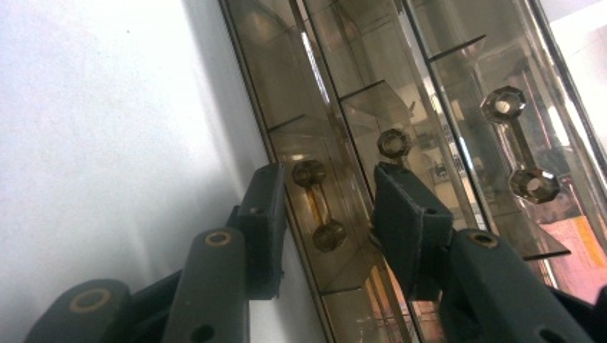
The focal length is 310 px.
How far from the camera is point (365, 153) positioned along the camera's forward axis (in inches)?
4.57

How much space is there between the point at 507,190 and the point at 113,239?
0.109 metres

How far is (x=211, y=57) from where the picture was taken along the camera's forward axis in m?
0.122

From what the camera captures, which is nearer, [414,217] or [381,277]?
[414,217]

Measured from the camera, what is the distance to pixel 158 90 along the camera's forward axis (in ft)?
0.304

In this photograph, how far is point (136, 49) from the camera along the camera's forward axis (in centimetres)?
9.1

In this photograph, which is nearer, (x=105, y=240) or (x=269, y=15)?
(x=105, y=240)

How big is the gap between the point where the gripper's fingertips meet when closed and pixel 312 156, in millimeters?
18

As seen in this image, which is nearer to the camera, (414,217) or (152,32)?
(414,217)

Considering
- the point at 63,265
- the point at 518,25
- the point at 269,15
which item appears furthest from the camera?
the point at 269,15

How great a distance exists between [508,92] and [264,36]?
94 millimetres

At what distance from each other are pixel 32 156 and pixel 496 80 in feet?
0.399

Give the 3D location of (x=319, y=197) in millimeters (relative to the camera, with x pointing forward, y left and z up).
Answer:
(124, -7, -11)

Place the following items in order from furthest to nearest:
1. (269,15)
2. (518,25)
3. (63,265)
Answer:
(269,15) > (518,25) > (63,265)

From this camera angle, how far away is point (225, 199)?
10.4 cm

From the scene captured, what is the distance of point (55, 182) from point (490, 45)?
12.2 cm

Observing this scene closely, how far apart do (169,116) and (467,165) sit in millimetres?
96

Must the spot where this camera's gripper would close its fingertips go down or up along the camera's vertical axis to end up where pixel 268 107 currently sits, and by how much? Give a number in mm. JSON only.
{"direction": "up", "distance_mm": 33}

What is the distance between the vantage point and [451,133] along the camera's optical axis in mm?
103

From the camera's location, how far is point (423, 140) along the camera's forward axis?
4.23 inches

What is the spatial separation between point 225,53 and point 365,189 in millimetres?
81

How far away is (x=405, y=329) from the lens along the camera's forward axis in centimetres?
10.9

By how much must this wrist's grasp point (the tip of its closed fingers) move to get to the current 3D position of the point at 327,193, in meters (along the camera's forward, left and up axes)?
(0.011, -0.001, -0.002)

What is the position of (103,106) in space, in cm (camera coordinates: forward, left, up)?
(7.6, 4.9, 1.6)

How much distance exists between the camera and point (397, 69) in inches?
4.33

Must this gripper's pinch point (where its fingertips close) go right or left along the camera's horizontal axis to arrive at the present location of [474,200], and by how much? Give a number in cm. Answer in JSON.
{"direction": "right", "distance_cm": 4.8}

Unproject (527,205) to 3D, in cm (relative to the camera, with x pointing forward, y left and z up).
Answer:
(9.6, -7.0, -1.1)
